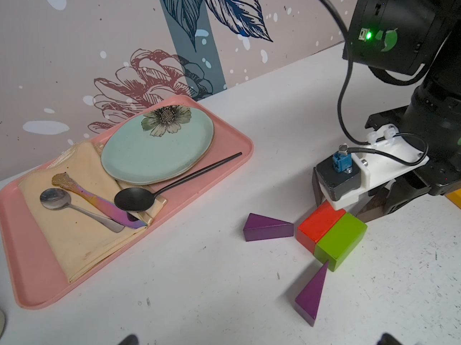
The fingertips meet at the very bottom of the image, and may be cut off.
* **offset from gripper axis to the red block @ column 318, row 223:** 3.0 inches to the right; 2.4 inches down
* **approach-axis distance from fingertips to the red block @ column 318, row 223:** 7.6 inches
